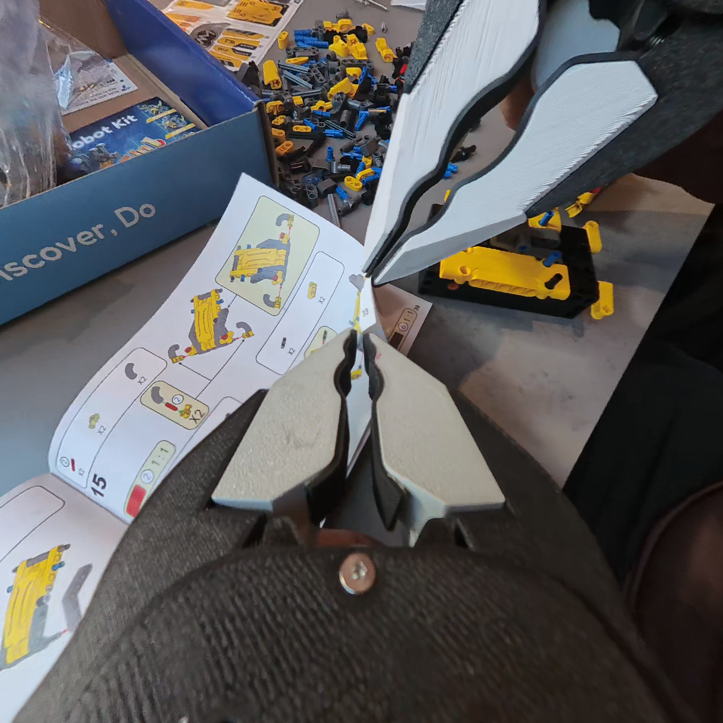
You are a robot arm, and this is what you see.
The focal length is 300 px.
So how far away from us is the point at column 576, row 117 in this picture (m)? Roughly 0.092 m.
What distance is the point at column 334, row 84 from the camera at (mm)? Roughly 271 mm.
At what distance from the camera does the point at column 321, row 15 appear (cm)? Roughly 34.0 cm.
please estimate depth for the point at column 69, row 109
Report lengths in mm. Roughly 244 mm.
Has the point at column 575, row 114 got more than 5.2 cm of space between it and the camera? Yes.
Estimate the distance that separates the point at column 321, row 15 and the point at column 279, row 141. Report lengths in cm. Roughly 22.9 cm.
